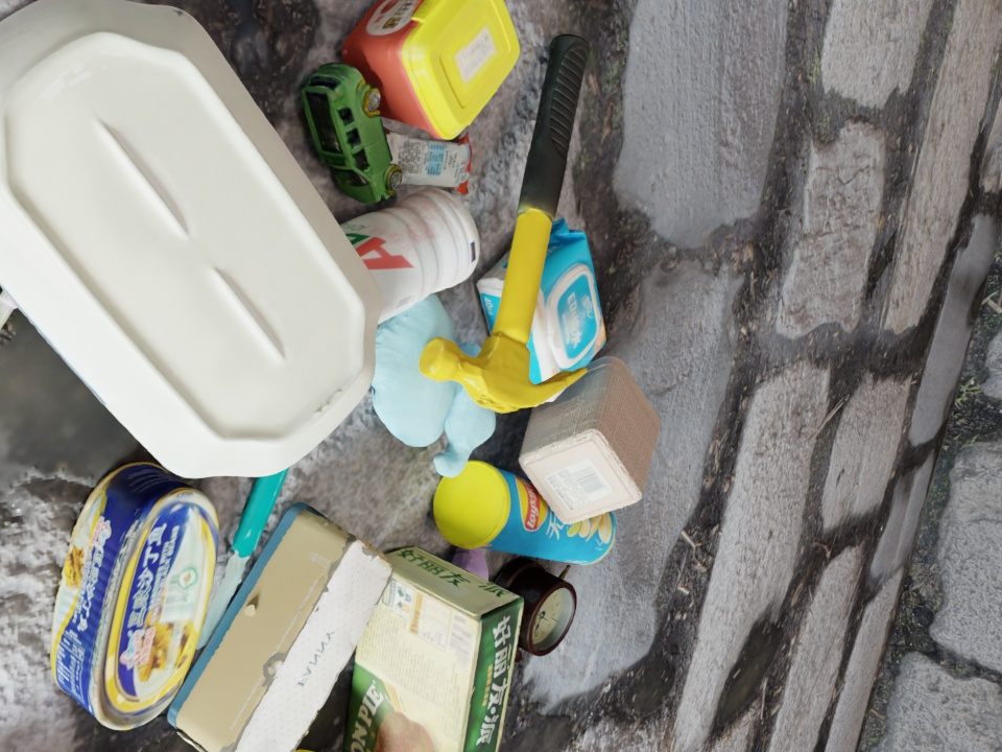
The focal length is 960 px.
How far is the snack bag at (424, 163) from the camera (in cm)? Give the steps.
Edges: (392, 160), (472, 160)
Real size across the line of sight ≈ 5.6 cm
Size in the image = 472 − 392 = 80 px
Depth = focal length × real size ÷ size in the image = 960 × 5.6 ÷ 80 = 67.2 cm
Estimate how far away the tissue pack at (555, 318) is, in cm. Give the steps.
Edges: (554, 220), (601, 349)
Real size across the line of sight ≈ 11.4 cm
Size in the image = √((601 − 554)² + (349 − 220)²) = 137 px
Depth = focal length × real size ÷ size in the image = 960 × 11.4 ÷ 137 = 79.9 cm
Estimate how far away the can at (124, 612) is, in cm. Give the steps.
Edges: (166, 471), (99, 723)
Real size across the line of sight ≈ 15.2 cm
Size in the image = √((166 − 99)² + (723 − 471)²) = 261 px
Depth = focal length × real size ÷ size in the image = 960 × 15.2 ÷ 261 = 55.9 cm
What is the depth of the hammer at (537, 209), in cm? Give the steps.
Edges: (583, 38), (440, 381)
Real size across the line of sight ≈ 27.6 cm
Size in the image = √((583 − 440)² + (381 − 38)²) = 372 px
Depth = focal length × real size ÷ size in the image = 960 × 27.6 ÷ 372 = 71.2 cm
